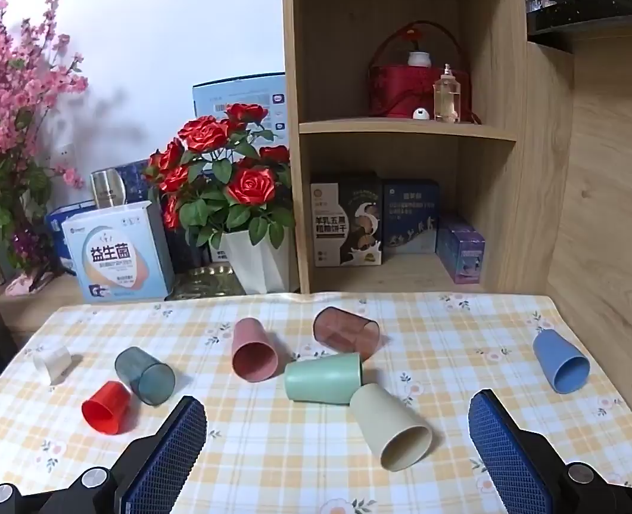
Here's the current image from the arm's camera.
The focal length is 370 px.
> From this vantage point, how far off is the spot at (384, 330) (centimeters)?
65.5 centimeters
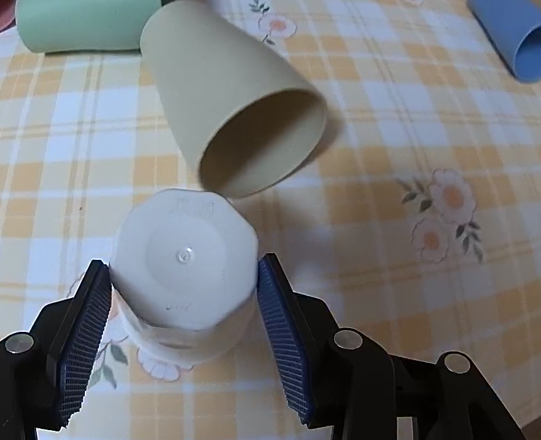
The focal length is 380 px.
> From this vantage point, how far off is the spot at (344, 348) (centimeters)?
8.1 centimeters
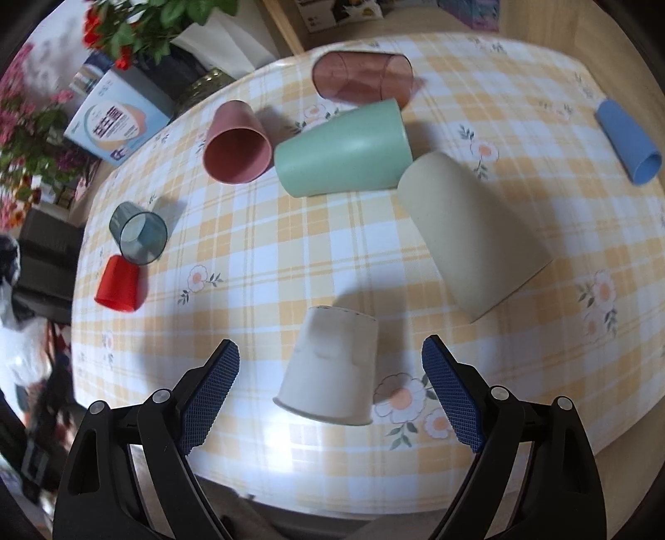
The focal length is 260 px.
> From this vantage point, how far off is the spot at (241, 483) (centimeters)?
18.5 centimeters
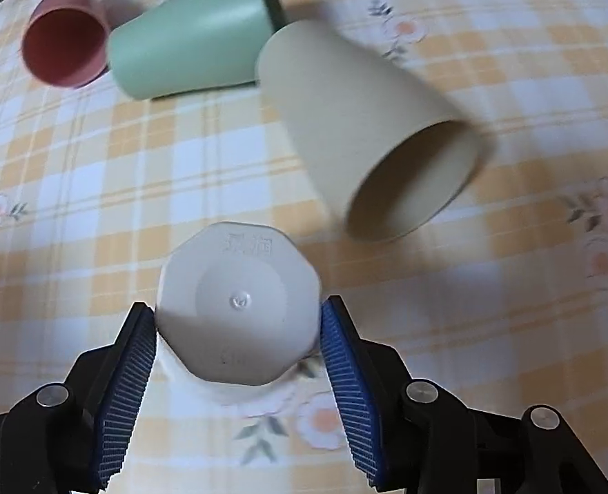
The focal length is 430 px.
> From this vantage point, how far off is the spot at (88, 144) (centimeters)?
26.1 centimeters
